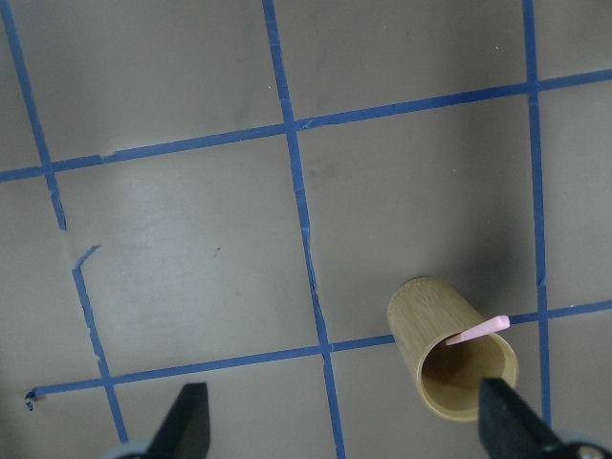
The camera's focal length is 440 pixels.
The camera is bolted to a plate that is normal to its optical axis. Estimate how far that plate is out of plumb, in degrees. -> 77 degrees
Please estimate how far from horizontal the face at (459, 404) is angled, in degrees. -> 89 degrees
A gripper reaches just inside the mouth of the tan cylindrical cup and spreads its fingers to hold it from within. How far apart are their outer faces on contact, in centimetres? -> 7.4 cm
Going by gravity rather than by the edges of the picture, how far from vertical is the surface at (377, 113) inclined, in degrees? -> 90 degrees
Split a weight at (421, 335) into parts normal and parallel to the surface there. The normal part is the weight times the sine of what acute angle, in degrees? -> 1 degree
